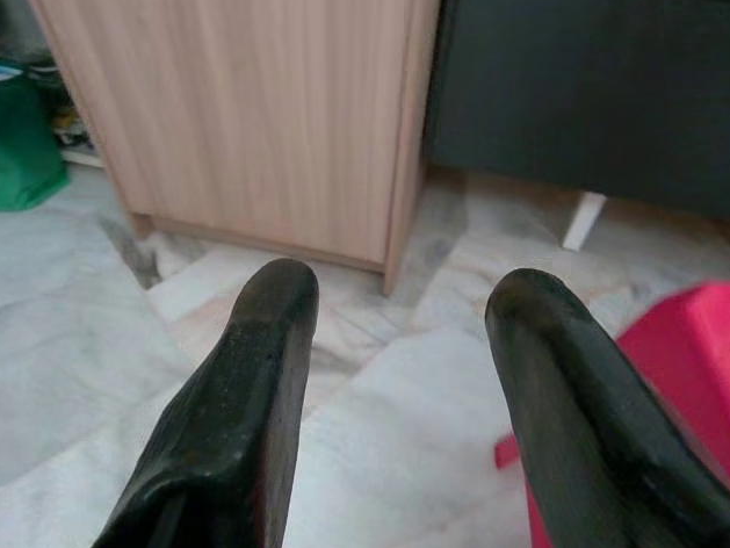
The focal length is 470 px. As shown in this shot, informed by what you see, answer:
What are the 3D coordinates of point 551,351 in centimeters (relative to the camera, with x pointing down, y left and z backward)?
(1.2, -3.0, -7.4)

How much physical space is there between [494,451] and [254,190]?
61.3cm

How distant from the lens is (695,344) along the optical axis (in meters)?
0.38

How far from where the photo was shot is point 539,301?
0.282 ft

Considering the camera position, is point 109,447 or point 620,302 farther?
point 620,302

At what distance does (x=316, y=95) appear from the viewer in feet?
2.28

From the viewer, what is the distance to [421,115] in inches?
32.26

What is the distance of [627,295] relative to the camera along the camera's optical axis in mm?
1000

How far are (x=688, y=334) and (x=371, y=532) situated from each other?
506 millimetres

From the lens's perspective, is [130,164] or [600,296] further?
[600,296]

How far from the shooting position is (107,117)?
2.739 ft

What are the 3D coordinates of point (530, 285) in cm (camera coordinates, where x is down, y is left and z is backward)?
(0.2, -3.3, -9.2)

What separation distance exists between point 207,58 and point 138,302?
50.3 centimetres

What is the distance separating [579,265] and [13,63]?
1.38 meters

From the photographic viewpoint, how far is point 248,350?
0.07 metres

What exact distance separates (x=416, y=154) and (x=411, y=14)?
0.981 ft

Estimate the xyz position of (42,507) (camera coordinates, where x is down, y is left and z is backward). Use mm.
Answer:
(343, 473, -690)

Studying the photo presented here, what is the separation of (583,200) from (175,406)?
1068mm

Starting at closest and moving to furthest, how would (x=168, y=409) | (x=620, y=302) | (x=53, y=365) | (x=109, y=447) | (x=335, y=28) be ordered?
(x=168, y=409) < (x=335, y=28) < (x=109, y=447) < (x=53, y=365) < (x=620, y=302)

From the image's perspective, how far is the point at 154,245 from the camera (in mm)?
1057

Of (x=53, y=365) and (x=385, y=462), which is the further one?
(x=53, y=365)

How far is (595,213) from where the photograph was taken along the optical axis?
1.00 m

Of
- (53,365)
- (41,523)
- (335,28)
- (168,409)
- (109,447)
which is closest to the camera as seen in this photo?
(168,409)
